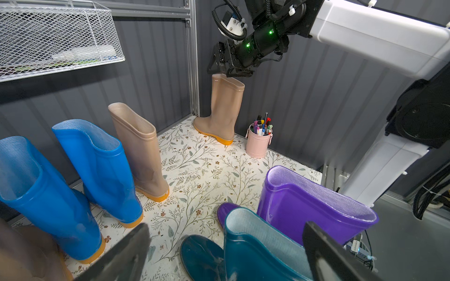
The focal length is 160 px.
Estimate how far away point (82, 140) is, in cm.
32.4
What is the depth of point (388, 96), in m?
0.483
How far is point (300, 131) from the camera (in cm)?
68.0
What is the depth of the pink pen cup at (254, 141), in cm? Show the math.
Physical span ≈ 9.6 cm
Edge pixels: (246, 137), (267, 147)
Span in the image = √((267 − 246)² + (147 − 137)²) = 23 px
Distance from the camera = focal length × physical span ÷ span in the image = 160 × 9.6 ÷ 23 = 66.8 cm
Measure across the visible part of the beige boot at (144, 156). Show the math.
Physical span ≈ 28.6 cm
Edge pixels: (127, 105), (160, 201)
Span in the image = √((160 − 127)² + (201 − 105)²) = 102 px
